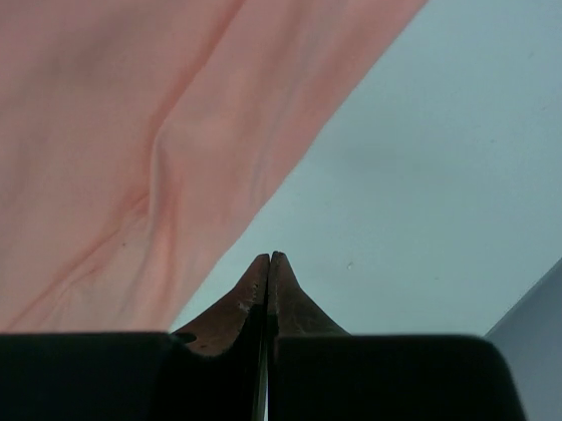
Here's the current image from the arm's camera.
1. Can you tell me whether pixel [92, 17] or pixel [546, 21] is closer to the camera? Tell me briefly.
Pixel [92, 17] is closest.
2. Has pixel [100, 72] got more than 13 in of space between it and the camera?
No.
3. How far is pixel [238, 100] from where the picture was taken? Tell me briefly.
8 in or so.
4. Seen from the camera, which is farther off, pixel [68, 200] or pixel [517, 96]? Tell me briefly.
Pixel [517, 96], I'd say.
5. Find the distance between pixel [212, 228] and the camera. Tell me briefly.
10 in.
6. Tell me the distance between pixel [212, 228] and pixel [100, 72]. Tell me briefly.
That's roughly 4 in.
